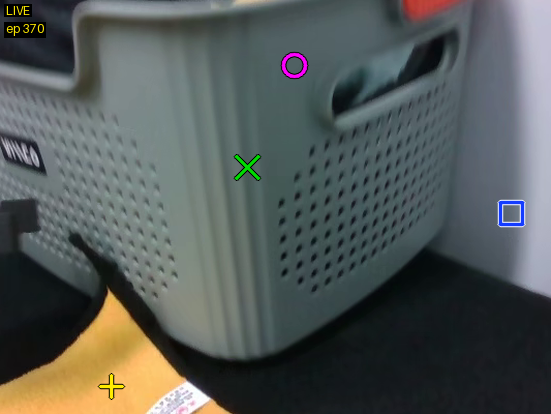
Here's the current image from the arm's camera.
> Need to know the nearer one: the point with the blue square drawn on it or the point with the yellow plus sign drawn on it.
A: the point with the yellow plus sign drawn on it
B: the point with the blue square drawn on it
A
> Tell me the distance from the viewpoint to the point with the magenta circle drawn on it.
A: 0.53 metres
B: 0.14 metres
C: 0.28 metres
C
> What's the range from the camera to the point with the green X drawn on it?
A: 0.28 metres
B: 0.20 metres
A
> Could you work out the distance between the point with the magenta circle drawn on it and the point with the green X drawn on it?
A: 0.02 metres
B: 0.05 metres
B
